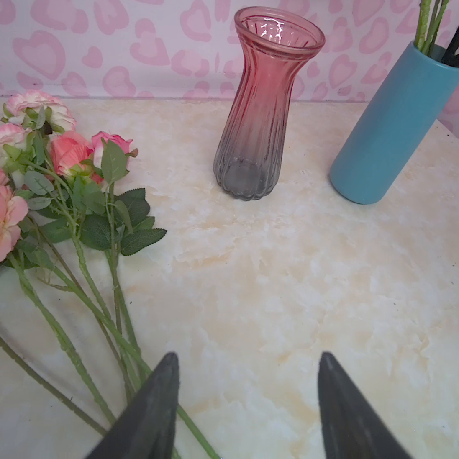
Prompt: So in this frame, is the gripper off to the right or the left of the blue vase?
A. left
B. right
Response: A

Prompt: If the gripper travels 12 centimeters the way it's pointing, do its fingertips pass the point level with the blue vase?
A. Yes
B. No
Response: B

